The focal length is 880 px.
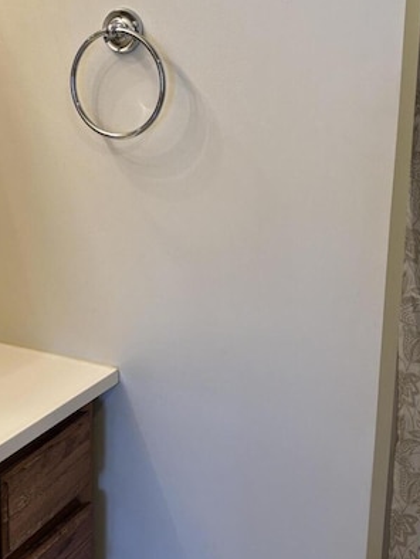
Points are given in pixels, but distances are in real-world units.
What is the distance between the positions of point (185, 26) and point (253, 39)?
4.5 inches

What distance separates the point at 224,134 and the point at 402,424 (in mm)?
1017

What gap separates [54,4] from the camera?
4.70ft

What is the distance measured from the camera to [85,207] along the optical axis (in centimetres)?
150

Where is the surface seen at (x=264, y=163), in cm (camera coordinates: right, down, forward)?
(8, -18, 136)

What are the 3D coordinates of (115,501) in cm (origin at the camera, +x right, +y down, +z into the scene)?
(-17, 40, 162)

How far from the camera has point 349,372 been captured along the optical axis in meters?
1.39

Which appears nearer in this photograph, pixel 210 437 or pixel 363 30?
pixel 363 30

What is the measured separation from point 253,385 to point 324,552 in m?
0.29

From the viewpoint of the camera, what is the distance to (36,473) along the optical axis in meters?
1.39

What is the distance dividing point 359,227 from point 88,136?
1.57 ft

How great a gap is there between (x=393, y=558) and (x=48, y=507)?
1031mm

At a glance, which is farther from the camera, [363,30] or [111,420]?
[111,420]

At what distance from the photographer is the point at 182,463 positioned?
155cm

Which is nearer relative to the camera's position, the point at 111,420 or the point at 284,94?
the point at 284,94

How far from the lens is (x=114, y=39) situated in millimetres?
1392

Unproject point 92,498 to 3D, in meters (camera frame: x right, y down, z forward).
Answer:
(-0.21, 0.39, 1.61)

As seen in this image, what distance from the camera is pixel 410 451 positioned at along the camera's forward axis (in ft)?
6.97

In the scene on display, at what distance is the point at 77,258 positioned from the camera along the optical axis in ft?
5.04

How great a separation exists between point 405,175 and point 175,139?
1.20ft

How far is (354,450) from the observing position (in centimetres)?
142
